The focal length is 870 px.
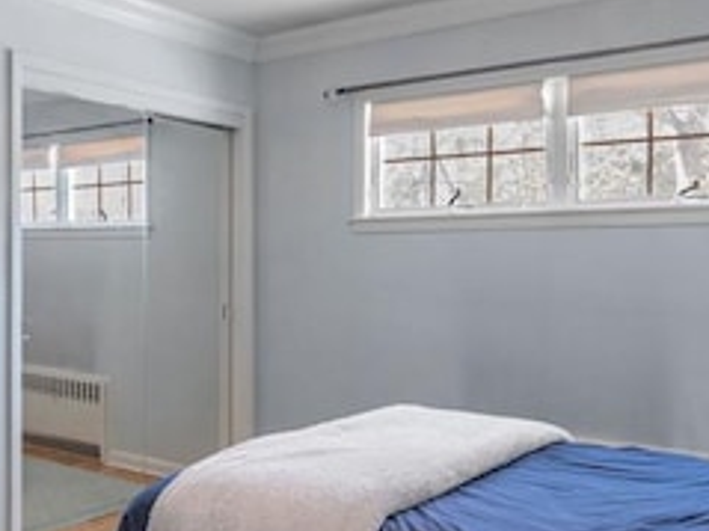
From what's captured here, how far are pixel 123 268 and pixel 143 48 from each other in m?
1.13

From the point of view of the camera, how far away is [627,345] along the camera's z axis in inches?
151

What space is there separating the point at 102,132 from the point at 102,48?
1.74 feet

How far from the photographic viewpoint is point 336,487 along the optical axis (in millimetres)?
2037

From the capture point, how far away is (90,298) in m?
4.25

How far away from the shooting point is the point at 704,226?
373cm

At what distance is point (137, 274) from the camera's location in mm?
4447

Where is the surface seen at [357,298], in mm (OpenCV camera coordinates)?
(-16, 162, 4409)

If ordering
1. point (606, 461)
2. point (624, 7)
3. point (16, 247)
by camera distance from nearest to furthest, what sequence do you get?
point (606, 461) → point (16, 247) → point (624, 7)

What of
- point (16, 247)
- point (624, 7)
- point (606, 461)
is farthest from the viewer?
point (624, 7)

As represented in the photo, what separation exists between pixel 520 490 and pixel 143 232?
2697 millimetres

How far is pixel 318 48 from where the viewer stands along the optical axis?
4.55 metres

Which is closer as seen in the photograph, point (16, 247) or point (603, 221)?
point (16, 247)

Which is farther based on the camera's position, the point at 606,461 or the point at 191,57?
the point at 191,57

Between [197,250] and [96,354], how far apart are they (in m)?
0.80

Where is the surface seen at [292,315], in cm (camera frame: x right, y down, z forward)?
(-35, 26, 459)

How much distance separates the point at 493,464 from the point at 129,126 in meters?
2.59

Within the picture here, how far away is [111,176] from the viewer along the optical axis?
432 cm

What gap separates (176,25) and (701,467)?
287 centimetres

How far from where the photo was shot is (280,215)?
4645 millimetres

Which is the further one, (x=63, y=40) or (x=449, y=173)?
(x=449, y=173)

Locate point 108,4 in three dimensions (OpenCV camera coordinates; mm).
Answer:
(-1094, -1162, 3749)

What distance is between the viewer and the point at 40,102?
3.65m
